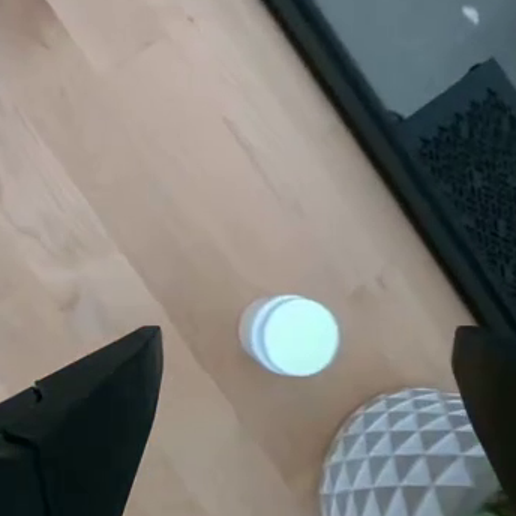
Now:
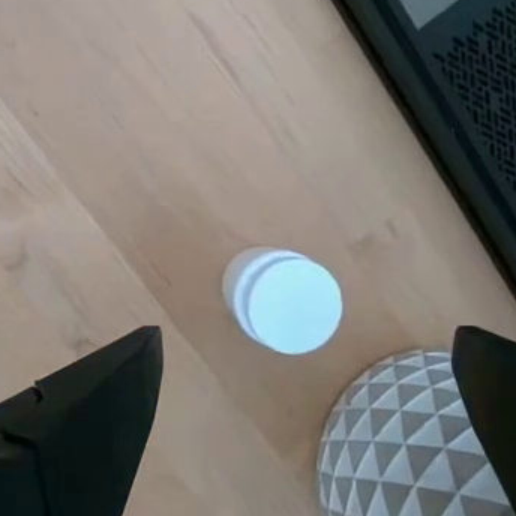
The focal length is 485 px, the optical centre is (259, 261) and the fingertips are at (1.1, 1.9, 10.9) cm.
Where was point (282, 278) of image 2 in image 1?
[291, 313]
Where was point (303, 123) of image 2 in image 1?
[307, 196]
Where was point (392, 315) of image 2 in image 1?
[383, 356]
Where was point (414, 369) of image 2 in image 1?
[402, 400]
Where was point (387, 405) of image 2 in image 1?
[379, 428]
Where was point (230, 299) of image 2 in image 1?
[246, 336]
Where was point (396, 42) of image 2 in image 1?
[382, 133]
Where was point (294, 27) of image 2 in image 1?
[300, 123]
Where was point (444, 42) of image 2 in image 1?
[430, 129]
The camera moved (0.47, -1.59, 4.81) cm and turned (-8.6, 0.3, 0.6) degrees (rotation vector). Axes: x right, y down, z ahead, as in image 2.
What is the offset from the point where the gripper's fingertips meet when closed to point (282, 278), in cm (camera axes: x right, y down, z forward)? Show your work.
In image 1: (291, 313)
Lens distortion: small
Corrected for the turn = (291, 313) rotated by (8.6, -0.3, -0.6) degrees = (288, 240)
Shift in y = 240 - 278 = -38 px
Pixels from centre = 240 - 261 = -21 px
Depth = (focal length * move down - pixels from centre * move ahead) / shift = (485 * (-1.59) - (-21) * 4.81) / (-38) = (-771.15 - (-101.01)) / (-38) = -670.14 / (-38) = 17.6 cm
Right of the camera = (x - centre x) * depth / focal length = (282 - 259) * 17.6 / 485 = 0.8 cm
Down from the camera = (y - centre y) * depth / focal length = (278 - 261) * 17.6 / 485 = 0.6 cm
Offset = (right, down, depth) - fingertips = (0.8, 0.6, 17.6) - (1.1, 1.9, 10.9) = (-0.3, -1.3, 6.7) cm
Would the fingertips close on that exact spot? no
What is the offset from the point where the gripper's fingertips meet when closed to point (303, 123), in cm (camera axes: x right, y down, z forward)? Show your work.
In image 1: (307, 196)
Lens distortion: small
Corrected for the turn = (307, 196) rotated by (8.6, -0.3, -0.6) degrees = (305, 119)
Shift in y = 119 - 123 = -4 px, too small to triangulate
Depth: about 24.2 cm
Right of the camera = (x - centre x) * depth / focal length = (303 - 259) * 24.2 / 485 = 2.2 cm
Down from the camera = (y - centre y) * depth / focal length = (123 - 261) * 24.2 / 485 = -6.9 cm
Offset = (right, down, depth) - fingertips = (2.2, -6.9, 24.2) - (1.1, 1.9, 10.9) = (1.1, -8.8, 13.3) cm
Would the fingertips close on that exact spot? no
